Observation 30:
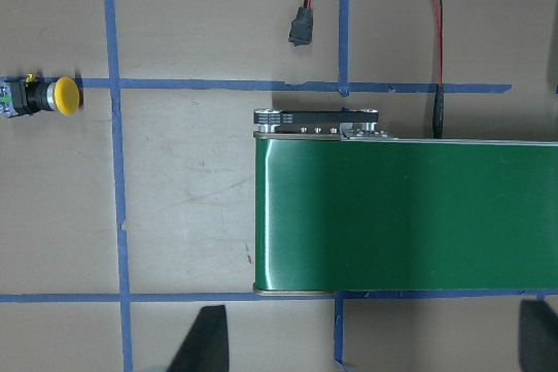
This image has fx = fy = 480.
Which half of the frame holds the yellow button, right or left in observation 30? left
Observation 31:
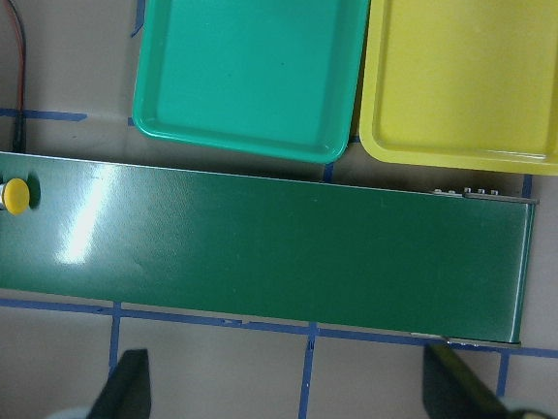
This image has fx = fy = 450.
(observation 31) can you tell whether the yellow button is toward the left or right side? left
